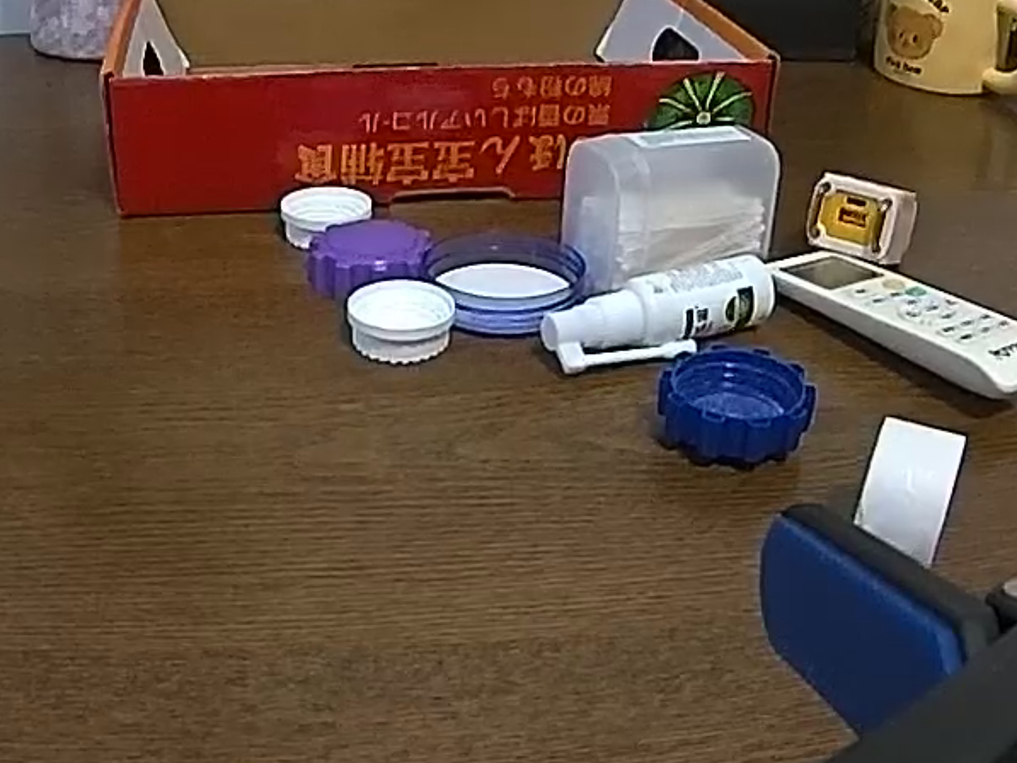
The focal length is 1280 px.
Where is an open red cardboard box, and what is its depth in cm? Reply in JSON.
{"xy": [368, 133], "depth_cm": 60.4}
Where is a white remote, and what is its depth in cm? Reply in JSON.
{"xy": [922, 324], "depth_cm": 45.4}
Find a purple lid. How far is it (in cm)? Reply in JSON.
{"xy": [368, 256], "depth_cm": 53.3}
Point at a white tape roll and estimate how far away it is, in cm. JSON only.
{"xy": [913, 491], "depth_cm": 33.2}
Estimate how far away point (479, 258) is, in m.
0.552
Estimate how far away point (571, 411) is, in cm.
44.6
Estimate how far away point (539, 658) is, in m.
0.330
